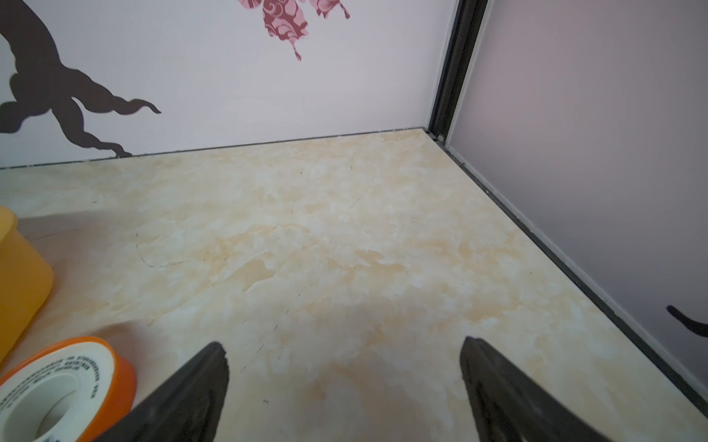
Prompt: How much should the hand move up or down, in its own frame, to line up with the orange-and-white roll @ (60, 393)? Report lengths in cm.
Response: Down by 8.4 centimeters

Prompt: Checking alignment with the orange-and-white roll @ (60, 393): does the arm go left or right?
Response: Left

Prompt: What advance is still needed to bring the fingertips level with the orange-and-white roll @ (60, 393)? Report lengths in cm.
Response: 3.2 centimeters

